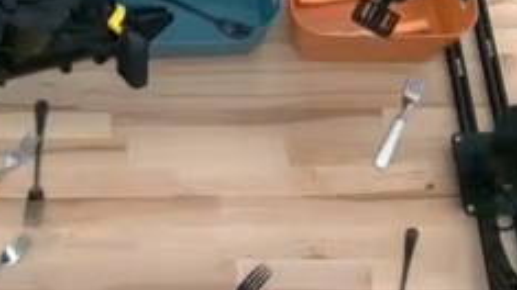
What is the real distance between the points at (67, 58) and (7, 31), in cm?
9.5
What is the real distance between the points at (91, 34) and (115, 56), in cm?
4.2
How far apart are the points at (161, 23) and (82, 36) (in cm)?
10.2
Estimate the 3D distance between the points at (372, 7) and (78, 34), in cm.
37.8
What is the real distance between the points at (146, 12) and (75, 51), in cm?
11.1
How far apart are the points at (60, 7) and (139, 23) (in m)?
0.09
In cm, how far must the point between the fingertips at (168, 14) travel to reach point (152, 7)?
2.0
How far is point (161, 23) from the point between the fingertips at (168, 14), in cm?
2.5
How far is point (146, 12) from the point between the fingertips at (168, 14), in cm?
2.7
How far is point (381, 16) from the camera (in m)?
0.89
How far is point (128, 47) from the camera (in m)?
0.72
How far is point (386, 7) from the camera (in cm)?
88.6
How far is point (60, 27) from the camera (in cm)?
74.4
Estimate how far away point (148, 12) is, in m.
0.83
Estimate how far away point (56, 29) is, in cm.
75.0
